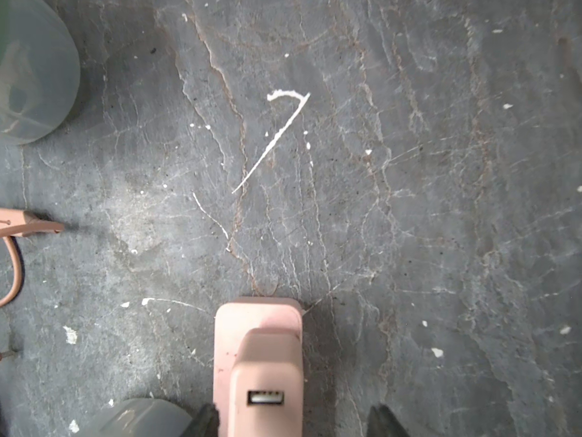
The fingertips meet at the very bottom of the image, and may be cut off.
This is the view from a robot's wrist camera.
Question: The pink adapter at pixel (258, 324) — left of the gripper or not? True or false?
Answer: True.

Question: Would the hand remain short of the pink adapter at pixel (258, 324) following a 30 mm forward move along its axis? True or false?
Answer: True.

